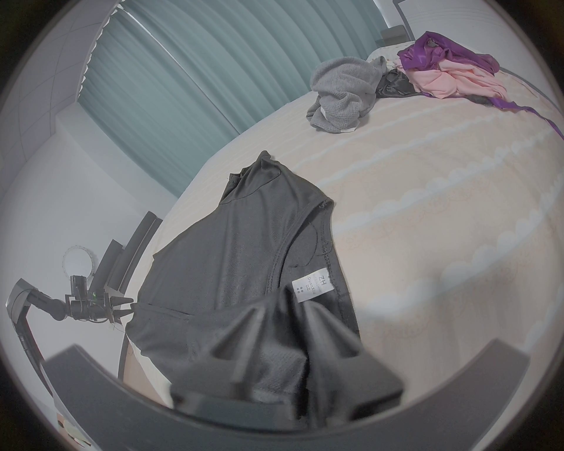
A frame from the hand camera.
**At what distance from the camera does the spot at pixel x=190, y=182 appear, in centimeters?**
193.8cm.

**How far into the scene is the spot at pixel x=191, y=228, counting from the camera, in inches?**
14.6in.

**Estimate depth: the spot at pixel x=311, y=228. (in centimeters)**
15.5cm.

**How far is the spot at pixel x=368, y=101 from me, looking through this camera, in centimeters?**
24.7cm.

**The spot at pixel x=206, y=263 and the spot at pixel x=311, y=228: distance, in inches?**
6.9in.

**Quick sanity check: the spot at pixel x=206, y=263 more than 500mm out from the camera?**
No.

